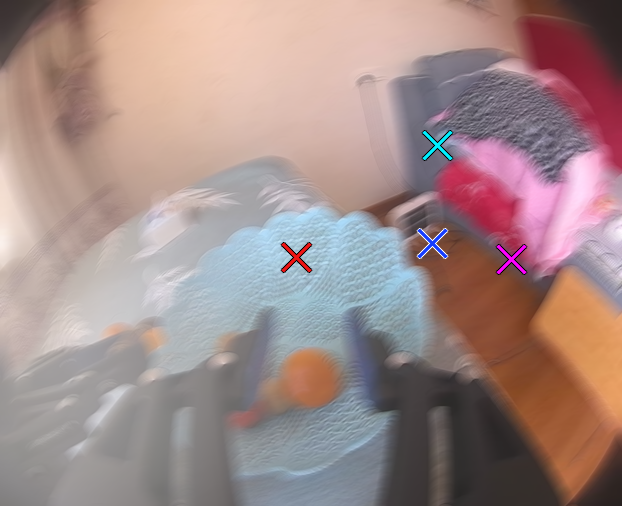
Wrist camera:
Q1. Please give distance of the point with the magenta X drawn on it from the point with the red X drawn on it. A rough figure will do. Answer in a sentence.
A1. A string stretched from the point with the magenta X drawn on it to the point with the red X drawn on it would measure 1.20 metres.

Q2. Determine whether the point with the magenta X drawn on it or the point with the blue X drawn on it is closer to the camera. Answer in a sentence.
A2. Out of the point with the magenta X drawn on it and the point with the blue X drawn on it, closest to the camera is the point with the magenta X drawn on it.

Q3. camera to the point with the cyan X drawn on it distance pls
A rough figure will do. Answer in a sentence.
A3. The distance between the camera and the point with the cyan X drawn on it comes out to 1.10 metres.

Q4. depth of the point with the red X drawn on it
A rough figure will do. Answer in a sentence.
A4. Relative to the camera, the point with the red X drawn on it sits at a depth of 0.23 metres.

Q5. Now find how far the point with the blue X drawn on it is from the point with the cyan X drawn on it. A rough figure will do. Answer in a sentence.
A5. Going straight from the point with the cyan X drawn on it to the point with the blue X drawn on it covers 0.57 metres.

